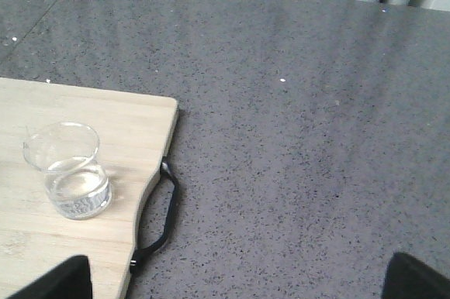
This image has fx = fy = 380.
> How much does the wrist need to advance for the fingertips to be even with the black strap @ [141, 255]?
5.8 inches along the approach axis.
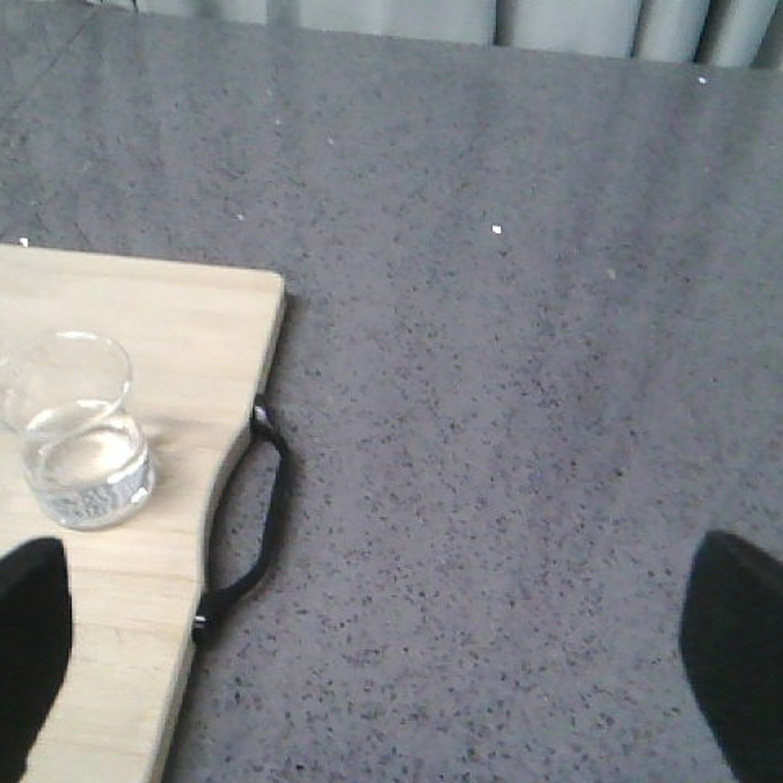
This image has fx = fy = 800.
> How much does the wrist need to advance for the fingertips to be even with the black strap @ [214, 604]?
5.6 inches along the approach axis.
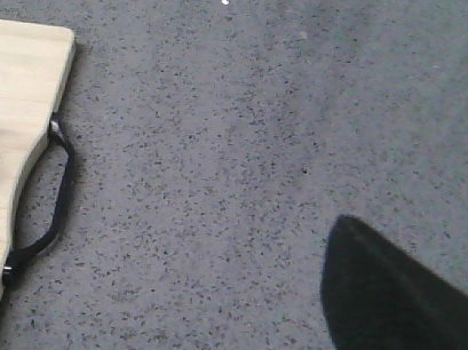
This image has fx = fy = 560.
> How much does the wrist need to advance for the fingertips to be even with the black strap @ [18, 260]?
5.6 inches along the approach axis.
